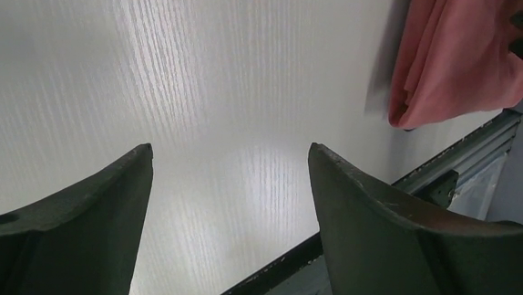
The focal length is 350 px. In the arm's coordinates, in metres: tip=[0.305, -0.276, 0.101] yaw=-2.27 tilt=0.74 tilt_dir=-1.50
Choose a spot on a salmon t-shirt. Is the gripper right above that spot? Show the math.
Salmon t-shirt: pixel (459, 23)
Where the gripper would land: (156, 92)
Error right in the image ≈ 0.263 m
Error up in the image ≈ 0.021 m
Image right, in the arm's axes = (cos(yaw), sin(yaw)) = (cos(-2.27), sin(-2.27)) = (-0.644, -0.765)
Image up, in the arm's axes = (-sin(yaw), cos(yaw)) = (0.765, -0.644)
Move = error right · image right + error up · image up = 0.263 · (-0.644, -0.765) + 0.021 · (0.765, -0.644) = (-0.153, -0.215) m
Target = tip + move = (0.305, -0.276) + (-0.153, -0.215) = (0.152, -0.491) m
Length of the move = √((-0.153)² + (-0.215)²) = 0.264 m
Lined up (within 0.02 m)? 0.264 ≥ 0.02, so no
